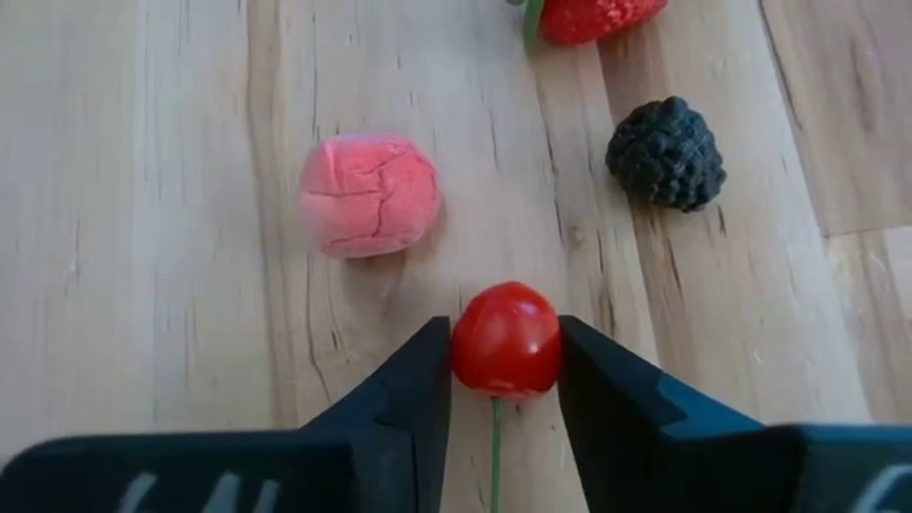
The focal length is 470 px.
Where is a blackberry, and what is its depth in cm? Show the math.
Pixel: (667, 151)
Opposite edges: (627, 116), (710, 200)
Apparent span = sqrt((710 - 627)^2 + (200 - 116)^2) = 118 px
Actual span: about 2.7 cm
Depth = focal length * actual span / apparent span = 470 * 2.7 / 118 = 10.8 cm
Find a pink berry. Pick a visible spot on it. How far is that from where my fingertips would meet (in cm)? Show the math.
Where the fingertips would meet: pixel (508, 338), depth: about 10.9 cm
Pink berry: pixel (369, 195), depth: about 10.0 cm
Ahead = object depth - fingertip depth = 10.0 - 10.9 = -0.9 cm
Right of the fingertips: about -3.1 cm
Down from the fingertips: about -3.2 cm
Total distance = sqrt(ahead^2 + right^2 + down^2) = sqrt((-0.9)^2 + (-3.1)^2 + (-3.2)^2) = 4.5 cm
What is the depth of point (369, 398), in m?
0.067
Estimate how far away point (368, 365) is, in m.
0.111
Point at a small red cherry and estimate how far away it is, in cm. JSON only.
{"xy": [505, 339], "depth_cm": 9.2}
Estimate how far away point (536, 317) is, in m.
0.095
